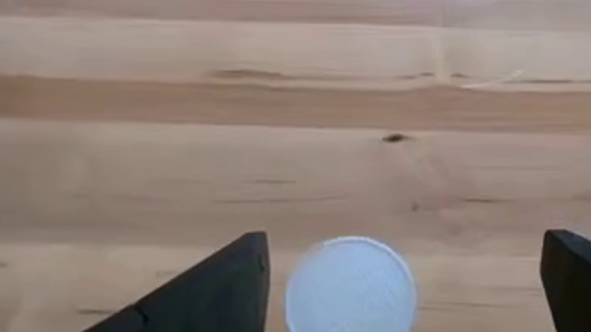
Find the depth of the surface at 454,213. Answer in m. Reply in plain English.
The depth of the surface at 454,213 is 0.168 m.
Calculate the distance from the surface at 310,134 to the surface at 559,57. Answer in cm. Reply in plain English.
The distance from the surface at 310,134 to the surface at 559,57 is 9.2 cm.
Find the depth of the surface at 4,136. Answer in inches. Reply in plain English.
From the lens, the surface at 4,136 is about 7.8 in away.
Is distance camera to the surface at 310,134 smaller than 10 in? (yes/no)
Yes.
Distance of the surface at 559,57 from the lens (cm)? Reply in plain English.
In this image, the depth of the surface at 559,57 is roughly 18.5 cm.
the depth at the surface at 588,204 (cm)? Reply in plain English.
The surface at 588,204 is at a depth of 16.4 cm.
